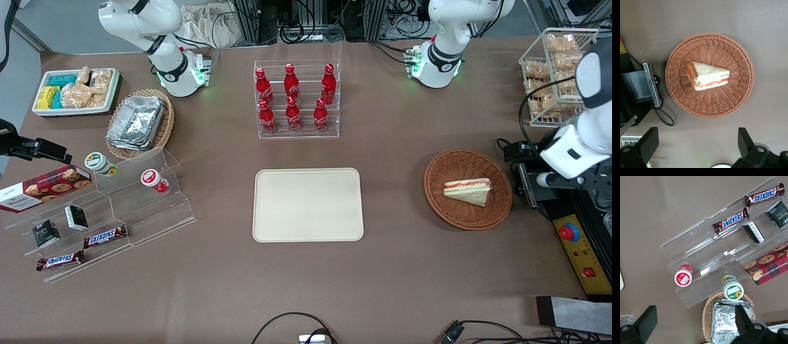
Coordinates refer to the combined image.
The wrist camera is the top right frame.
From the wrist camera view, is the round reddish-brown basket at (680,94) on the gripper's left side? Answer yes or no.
yes
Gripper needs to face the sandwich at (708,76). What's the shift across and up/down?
Move 11 mm to the right and 42 mm up.
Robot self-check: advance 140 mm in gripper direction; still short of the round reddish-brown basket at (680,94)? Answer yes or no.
yes
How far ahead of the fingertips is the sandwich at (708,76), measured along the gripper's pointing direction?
About 236 mm.
